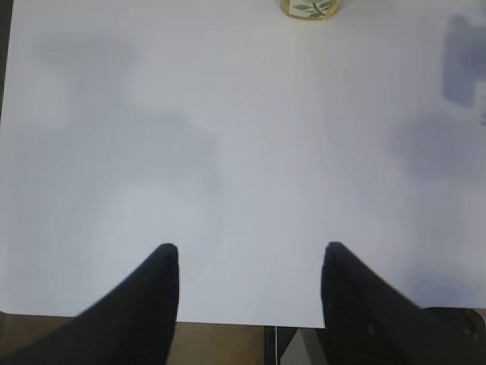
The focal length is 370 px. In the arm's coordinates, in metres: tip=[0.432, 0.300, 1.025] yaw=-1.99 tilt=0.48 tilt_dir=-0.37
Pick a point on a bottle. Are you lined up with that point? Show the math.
Bottle: at (320, 13)
Spot straight below the gripper: (252, 229)
Offset right in the image ≈ 0.067 m
Offset up in the image ≈ 0.219 m
Image right, in the arm's axes = (cos(yaw), sin(yaw)) = (cos(-1.99), sin(-1.99)) = (-0.407, -0.913)
Image up, in the arm's axes = (-sin(yaw), cos(yaw)) = (0.913, -0.407)
Move = offset right × image right + offset up × image up = 0.067 × (-0.407, -0.913) + 0.219 × (0.913, -0.407) = (0.173, -0.150) m
Target = tip + move = (0.432, 0.300) + (0.173, -0.150) = (0.605, 0.150) m
Length of the move = √(0.173² + (-0.150)²) = 0.229 m
Lined up (within 0.02 m)? 0.229 ≥ 0.02, so no
